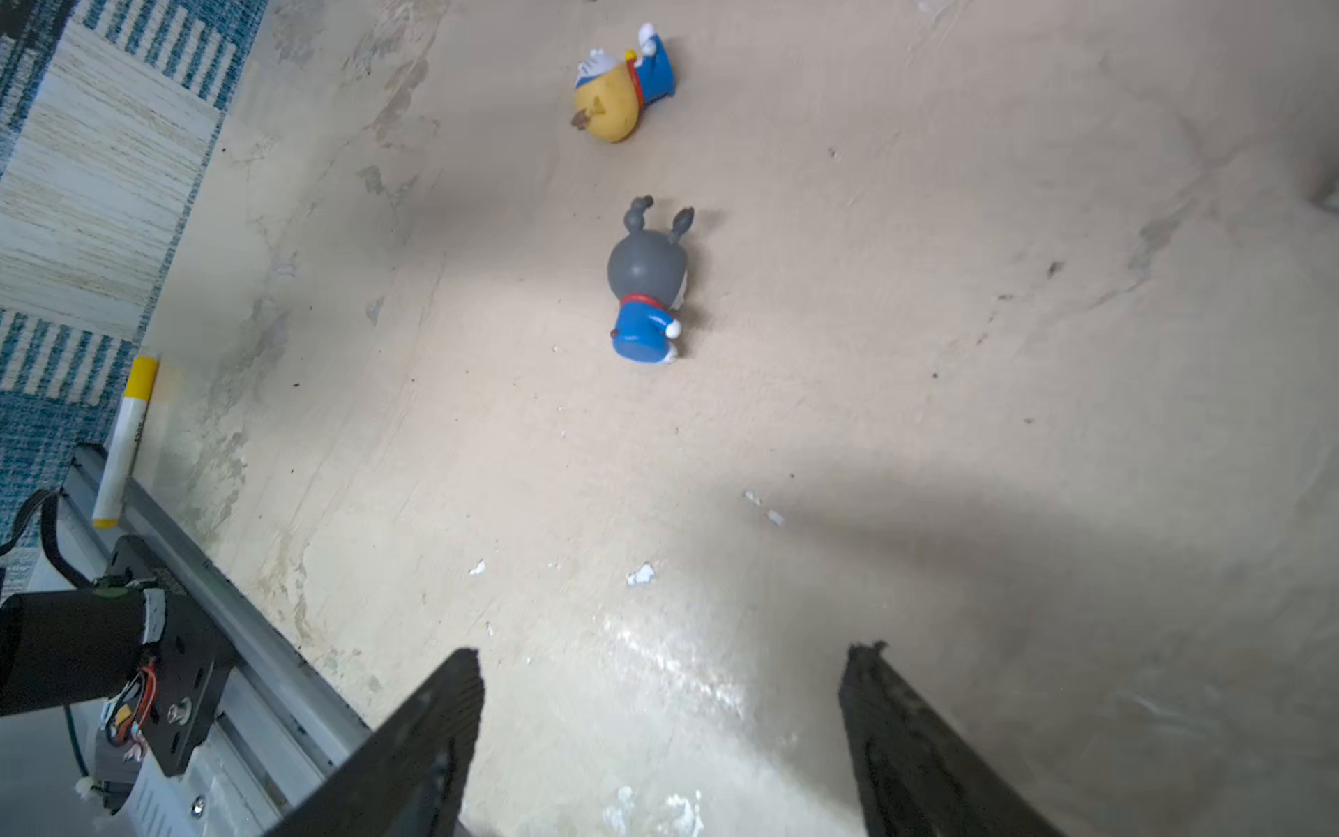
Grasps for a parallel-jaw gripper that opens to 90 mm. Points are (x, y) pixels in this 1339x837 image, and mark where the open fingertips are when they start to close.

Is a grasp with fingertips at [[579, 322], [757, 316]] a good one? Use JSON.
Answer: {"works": true}

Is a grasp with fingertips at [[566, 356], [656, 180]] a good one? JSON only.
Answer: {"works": false, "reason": "slips"}

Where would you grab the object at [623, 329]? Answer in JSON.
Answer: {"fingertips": [[610, 227], [746, 361]]}

